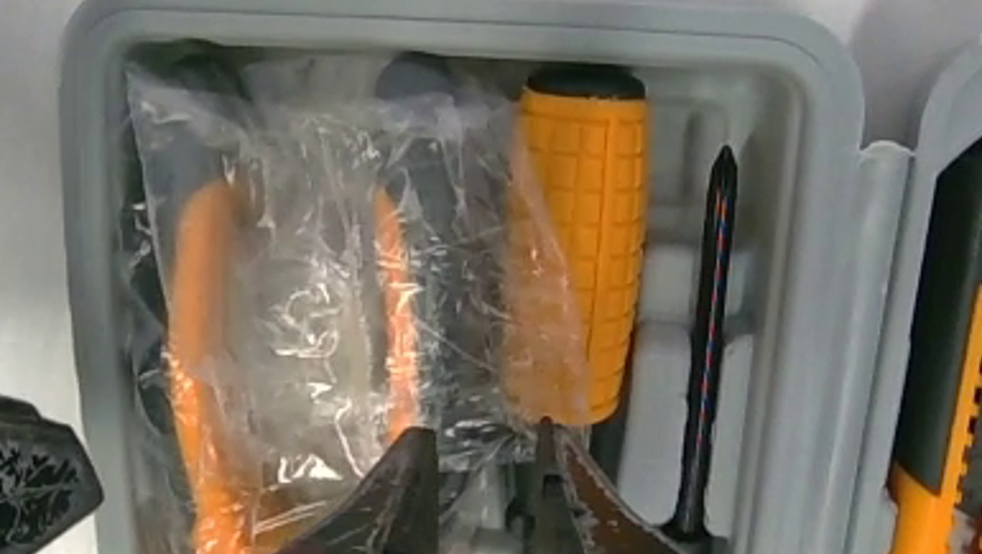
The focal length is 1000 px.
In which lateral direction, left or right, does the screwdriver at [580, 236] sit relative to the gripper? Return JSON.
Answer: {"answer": "right"}
